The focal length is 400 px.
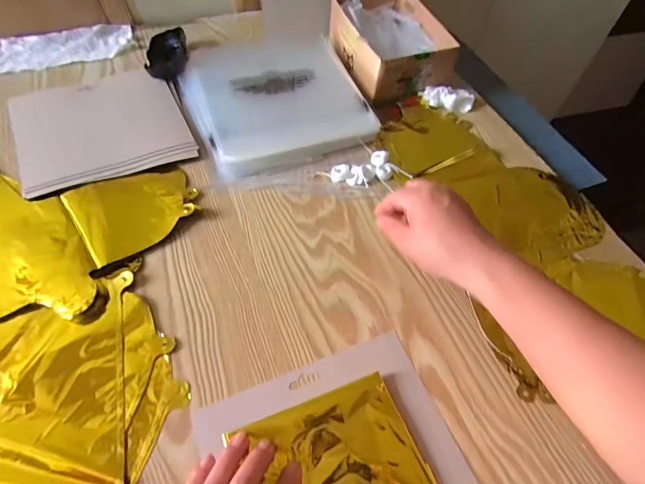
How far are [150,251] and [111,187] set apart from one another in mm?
106

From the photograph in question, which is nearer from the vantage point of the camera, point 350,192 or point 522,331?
point 522,331

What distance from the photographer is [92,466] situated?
30.2 cm

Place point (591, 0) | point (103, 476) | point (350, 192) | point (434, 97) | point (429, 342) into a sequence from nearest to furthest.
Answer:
1. point (103, 476)
2. point (429, 342)
3. point (350, 192)
4. point (434, 97)
5. point (591, 0)

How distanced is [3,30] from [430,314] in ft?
2.51

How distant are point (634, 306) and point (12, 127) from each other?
2.476ft

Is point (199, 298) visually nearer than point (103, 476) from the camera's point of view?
No

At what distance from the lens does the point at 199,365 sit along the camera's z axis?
354 millimetres

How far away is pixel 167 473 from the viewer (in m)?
0.31

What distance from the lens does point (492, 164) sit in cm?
52.9

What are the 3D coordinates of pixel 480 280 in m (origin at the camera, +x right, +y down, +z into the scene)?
(0.123, 0.030, 0.308)

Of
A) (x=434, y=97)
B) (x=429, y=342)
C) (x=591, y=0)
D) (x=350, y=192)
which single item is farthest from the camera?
(x=591, y=0)

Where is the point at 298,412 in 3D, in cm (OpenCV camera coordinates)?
(-2.0, 14.2, 33.0)

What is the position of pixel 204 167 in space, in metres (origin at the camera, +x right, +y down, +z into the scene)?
(-0.146, -0.092, 0.488)

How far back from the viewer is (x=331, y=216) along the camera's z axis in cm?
45.6

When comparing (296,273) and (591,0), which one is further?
(591,0)

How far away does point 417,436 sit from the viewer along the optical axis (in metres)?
0.33

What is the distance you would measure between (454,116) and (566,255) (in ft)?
0.80

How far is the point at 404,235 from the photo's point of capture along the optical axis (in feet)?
1.15

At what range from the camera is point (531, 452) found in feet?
1.07

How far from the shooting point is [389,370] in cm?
35.7

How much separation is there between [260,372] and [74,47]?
60.1cm

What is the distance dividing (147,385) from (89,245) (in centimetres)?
16.5
